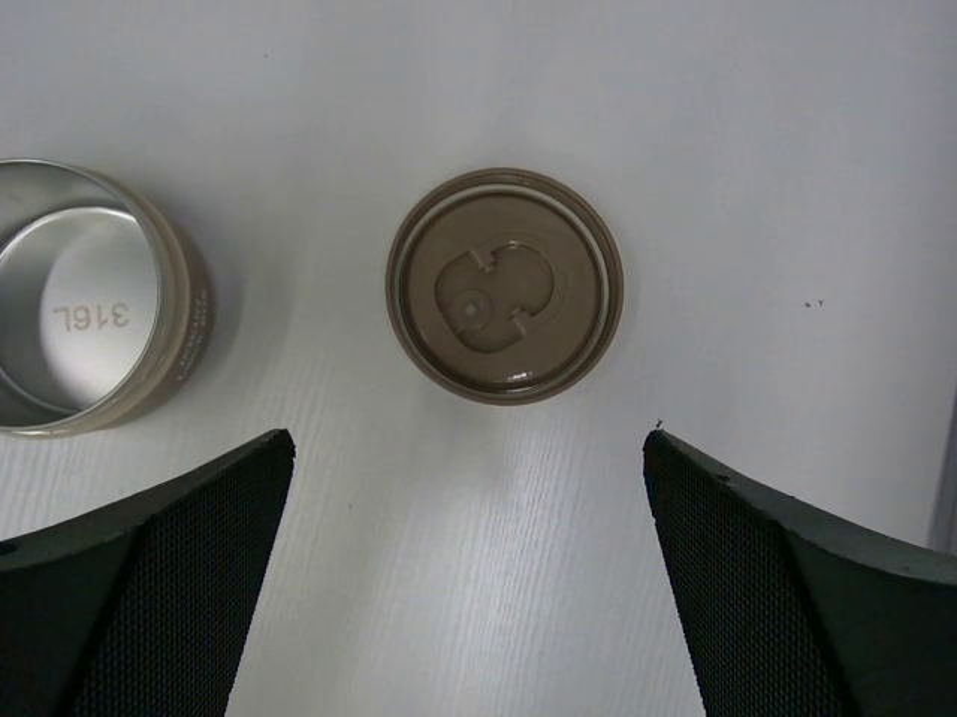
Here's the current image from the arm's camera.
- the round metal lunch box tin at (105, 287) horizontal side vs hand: left
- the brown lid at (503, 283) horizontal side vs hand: right
